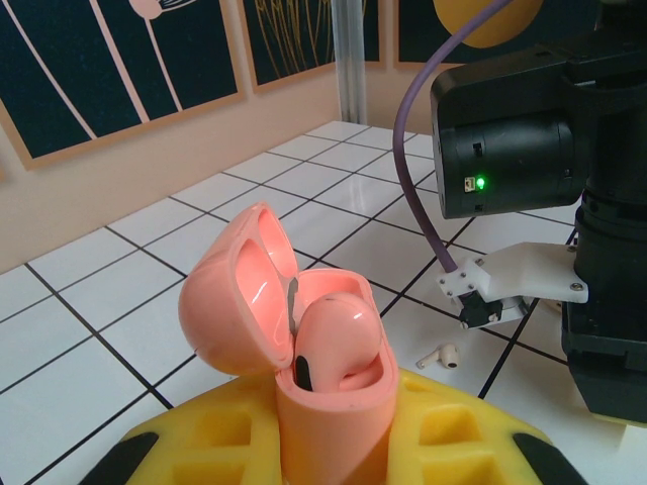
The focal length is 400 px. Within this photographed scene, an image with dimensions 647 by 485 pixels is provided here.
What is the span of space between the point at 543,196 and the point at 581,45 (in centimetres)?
6.4

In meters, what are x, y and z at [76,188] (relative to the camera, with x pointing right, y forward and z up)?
(-0.310, 0.501, 0.071)

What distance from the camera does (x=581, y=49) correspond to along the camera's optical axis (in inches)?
6.39

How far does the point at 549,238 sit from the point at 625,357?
0.253 m

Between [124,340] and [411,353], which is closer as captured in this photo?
[411,353]

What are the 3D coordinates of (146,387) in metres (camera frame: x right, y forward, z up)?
(-0.136, 0.308, -0.111)

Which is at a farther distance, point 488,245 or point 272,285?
point 488,245

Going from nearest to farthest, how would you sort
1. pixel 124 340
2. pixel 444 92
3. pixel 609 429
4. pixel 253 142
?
pixel 444 92 < pixel 609 429 < pixel 124 340 < pixel 253 142

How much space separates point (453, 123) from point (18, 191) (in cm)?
49.5

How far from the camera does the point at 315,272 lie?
0.354 feet

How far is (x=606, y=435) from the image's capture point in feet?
0.796

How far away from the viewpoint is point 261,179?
617 mm

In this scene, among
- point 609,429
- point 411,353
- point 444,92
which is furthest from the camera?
point 411,353

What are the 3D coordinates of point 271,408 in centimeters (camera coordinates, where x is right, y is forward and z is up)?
(-0.9, 6.9, -2.8)

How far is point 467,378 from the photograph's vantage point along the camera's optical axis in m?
0.286

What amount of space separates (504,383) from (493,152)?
18.5 centimetres

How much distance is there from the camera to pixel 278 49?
0.679 m

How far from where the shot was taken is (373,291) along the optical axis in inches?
14.80

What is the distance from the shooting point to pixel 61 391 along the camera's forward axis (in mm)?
312

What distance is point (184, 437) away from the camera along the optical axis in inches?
2.43

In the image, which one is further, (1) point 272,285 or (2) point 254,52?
(2) point 254,52

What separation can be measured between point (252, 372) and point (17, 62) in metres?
0.521

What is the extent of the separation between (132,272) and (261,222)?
0.397m
